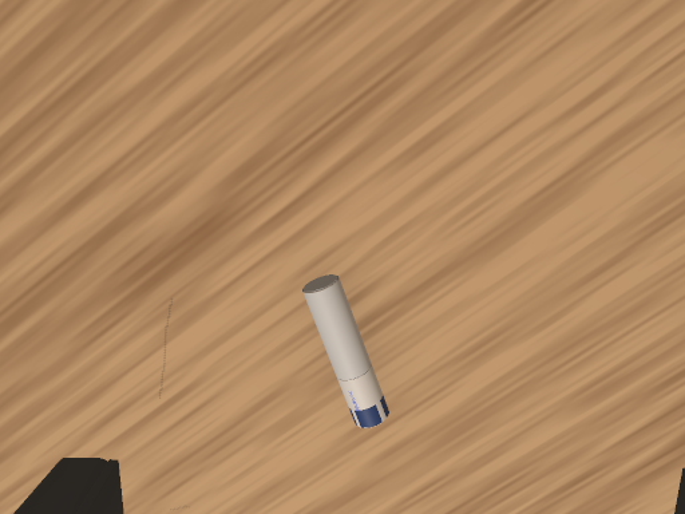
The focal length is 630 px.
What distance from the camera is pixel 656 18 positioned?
0.154 meters

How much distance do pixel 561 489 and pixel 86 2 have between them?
0.191 meters

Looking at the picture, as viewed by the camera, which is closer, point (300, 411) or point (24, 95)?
point (24, 95)

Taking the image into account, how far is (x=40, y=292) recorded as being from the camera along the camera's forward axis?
177 millimetres

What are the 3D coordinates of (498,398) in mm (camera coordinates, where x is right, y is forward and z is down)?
(46, 187, 42)

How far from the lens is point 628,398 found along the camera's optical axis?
18.6cm

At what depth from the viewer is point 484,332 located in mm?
180

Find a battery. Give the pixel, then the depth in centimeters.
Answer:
[345,350], 17.1 centimeters

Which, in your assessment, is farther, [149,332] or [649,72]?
[149,332]

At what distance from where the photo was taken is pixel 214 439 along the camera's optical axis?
192mm

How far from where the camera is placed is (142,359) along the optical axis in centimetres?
18.4

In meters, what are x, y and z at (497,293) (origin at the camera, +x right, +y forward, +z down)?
(0.043, 0.176, 0.010)

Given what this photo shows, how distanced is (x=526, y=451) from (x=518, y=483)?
0.012 m

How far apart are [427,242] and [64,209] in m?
0.098

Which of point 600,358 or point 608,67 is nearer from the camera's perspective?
point 608,67

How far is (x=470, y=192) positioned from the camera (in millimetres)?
167

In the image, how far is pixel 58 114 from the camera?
0.531ft

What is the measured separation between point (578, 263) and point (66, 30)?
0.145 m
